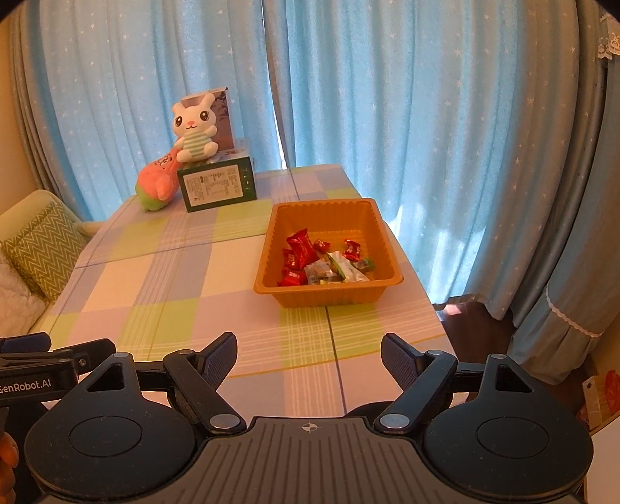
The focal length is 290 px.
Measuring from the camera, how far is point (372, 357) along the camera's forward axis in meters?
0.38

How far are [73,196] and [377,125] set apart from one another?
1.64 metres

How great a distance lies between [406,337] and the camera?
0.40 metres

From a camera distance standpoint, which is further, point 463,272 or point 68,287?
point 463,272

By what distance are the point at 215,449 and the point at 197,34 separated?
1174mm

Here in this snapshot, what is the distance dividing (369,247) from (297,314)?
0.685ft

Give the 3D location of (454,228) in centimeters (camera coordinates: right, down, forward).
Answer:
(58.1, -15.6, 105.0)

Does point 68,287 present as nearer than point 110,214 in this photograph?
Yes

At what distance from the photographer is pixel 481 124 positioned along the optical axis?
0.77 m

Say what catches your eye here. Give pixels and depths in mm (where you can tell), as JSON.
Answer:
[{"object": "green box", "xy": [217, 186], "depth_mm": 737}, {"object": "checked table", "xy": [163, 279], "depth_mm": 551}, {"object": "zigzag cushion", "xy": [42, 240]}, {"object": "white rabbit plush", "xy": [193, 127], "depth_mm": 662}, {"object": "orange plastic tray", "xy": [372, 216], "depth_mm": 559}]

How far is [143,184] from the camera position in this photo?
2.473ft

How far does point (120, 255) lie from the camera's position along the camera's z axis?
631 millimetres

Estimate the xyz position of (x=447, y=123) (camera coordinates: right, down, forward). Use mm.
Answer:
(484, -502, 842)

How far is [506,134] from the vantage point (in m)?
0.78

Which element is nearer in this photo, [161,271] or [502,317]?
[161,271]

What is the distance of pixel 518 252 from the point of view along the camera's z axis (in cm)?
105.2

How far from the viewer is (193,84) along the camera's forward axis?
0.86 m

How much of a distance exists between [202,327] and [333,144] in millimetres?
796
